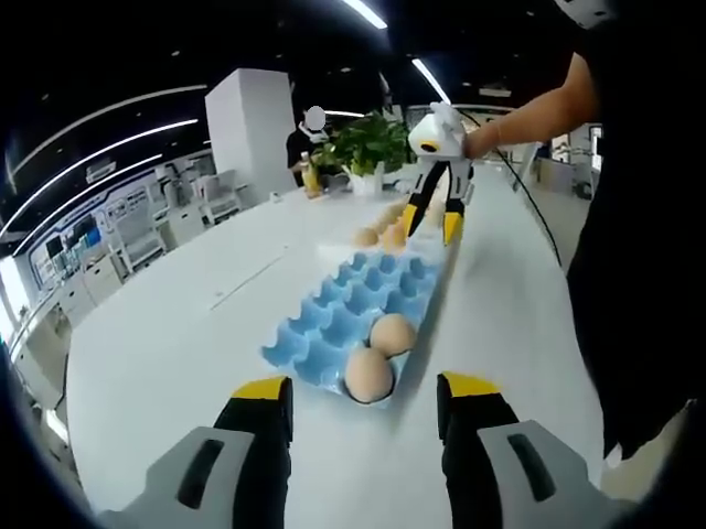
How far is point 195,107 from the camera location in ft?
9.407

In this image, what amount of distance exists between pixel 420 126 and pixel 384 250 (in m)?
0.205

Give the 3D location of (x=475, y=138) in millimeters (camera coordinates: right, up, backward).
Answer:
(177, 200, -285)

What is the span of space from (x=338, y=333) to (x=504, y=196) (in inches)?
32.58

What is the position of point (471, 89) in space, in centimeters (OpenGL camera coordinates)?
(241.7, 389.3, -352.9)

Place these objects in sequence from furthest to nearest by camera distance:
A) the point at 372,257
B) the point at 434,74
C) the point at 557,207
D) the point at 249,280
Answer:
the point at 434,74 > the point at 557,207 > the point at 249,280 > the point at 372,257

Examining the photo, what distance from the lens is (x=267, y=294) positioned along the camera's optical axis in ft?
1.209

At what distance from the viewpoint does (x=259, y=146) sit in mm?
2675

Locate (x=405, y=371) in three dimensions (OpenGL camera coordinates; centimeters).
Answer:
(4.5, -10.4, -21.6)

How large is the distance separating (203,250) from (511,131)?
0.836 metres

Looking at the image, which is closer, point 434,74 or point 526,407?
point 526,407

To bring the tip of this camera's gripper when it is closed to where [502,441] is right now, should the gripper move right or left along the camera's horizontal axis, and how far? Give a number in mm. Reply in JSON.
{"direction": "right", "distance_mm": 48}

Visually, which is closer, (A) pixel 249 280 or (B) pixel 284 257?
(A) pixel 249 280

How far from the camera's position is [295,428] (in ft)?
0.562

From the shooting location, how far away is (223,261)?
521 mm

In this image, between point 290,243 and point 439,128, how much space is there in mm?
420

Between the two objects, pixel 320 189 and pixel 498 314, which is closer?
pixel 498 314

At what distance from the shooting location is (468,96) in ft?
12.058

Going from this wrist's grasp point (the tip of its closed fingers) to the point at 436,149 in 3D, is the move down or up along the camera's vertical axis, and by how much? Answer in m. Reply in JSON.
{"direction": "up", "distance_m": 0.213}

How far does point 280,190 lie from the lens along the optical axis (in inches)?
123.54

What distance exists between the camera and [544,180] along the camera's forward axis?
3279 millimetres

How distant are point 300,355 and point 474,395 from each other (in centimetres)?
17.7

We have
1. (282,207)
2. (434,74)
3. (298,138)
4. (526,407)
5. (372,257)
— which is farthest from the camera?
(434,74)

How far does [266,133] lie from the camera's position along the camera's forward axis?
8.877 feet

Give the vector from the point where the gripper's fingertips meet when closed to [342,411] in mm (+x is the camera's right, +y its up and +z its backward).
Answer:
(-14, -80, -61)

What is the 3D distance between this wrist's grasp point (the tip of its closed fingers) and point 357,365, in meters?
0.064

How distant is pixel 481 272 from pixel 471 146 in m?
0.201
